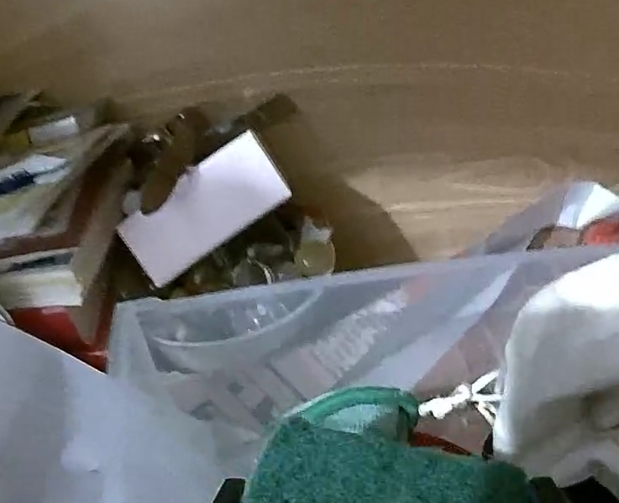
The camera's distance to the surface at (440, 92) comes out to 270 millimetres.
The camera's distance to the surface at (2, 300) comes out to 179 millimetres.
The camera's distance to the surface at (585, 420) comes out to 117 millimetres.
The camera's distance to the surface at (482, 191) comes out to 306 millimetres.
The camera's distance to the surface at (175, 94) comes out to 259 millimetres.
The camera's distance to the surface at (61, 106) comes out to 251 millimetres.
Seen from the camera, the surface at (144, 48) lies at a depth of 243 millimetres.
